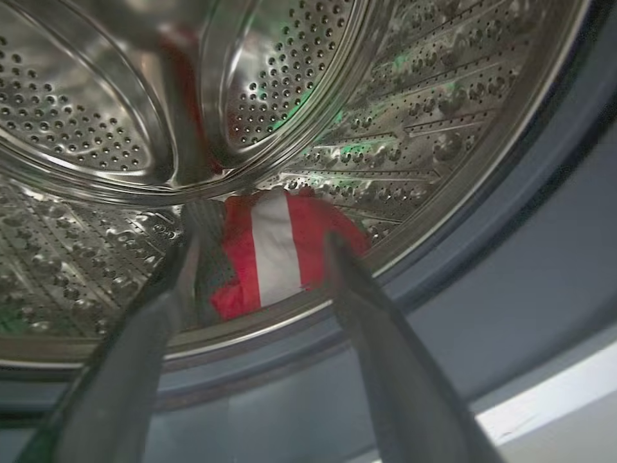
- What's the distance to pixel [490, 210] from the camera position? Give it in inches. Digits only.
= 6.9
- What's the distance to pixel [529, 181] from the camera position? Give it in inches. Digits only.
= 6.2
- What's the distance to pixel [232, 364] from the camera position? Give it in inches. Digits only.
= 8.4
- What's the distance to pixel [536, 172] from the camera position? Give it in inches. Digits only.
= 6.1
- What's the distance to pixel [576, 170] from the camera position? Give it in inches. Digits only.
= 5.6
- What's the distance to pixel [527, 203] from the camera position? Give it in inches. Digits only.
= 6.3
